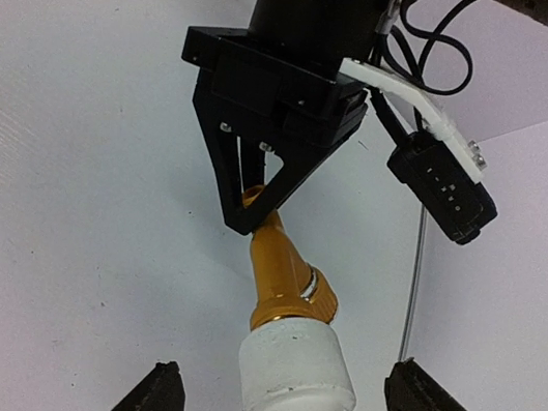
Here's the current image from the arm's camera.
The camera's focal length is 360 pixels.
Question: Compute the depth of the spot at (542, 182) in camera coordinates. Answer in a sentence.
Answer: Measured from the camera, the spot at (542, 182) is 0.495 metres away.

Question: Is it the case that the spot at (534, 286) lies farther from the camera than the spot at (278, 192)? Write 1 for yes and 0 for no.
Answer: 1

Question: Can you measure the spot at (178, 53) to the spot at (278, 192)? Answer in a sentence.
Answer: The straight-line distance between the spot at (178, 53) and the spot at (278, 192) is 0.263 metres.

